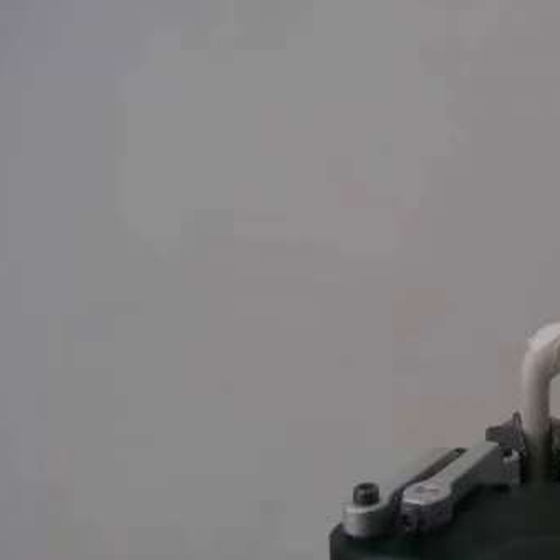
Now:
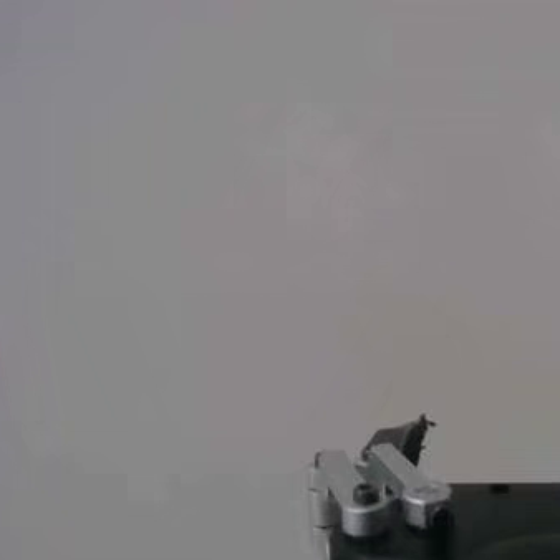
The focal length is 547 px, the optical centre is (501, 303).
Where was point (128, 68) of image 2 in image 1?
[238, 46]
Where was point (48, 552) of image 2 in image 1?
[123, 519]
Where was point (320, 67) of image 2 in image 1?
[420, 44]
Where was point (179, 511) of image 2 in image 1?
[248, 490]
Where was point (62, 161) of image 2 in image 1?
[170, 134]
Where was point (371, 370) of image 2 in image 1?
[452, 358]
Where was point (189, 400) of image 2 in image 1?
[267, 376]
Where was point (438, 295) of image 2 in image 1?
[526, 282]
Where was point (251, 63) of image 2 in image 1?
[352, 40]
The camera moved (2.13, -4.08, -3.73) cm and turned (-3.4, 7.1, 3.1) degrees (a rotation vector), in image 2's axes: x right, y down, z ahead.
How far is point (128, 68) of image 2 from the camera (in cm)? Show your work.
In image 1: (238, 46)
Lens distortion: small
Corrected for the turn = (238, 46) rotated by (3.4, -7.1, -3.1) degrees = (122, 2)
Disparity in y = 2 − 68 = -66 px
Pixels from centre = 2 − 303 = -301 px
Depth = (focal length × move down − pixels from centre × move ahead) / disparity = (547 × (-4.08) − (-301) × (-3.73)) / (-66) = (-2231.76 − 1122.73) / (-66) = -3354.49 / (-66) = 50.8 cm
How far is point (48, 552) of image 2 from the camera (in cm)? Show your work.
In image 1: (123, 519)
Lens distortion: too large to triangulate
Estimated depth ≈ 52.3 cm
